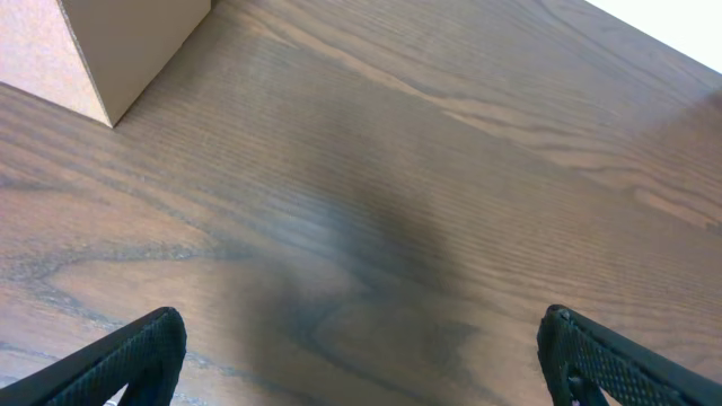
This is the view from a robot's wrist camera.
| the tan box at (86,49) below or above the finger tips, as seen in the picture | above |
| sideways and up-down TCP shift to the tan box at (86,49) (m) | 0.13 to the left, 0.07 up |
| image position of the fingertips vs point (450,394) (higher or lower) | higher |
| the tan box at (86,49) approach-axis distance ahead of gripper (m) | 0.12 |
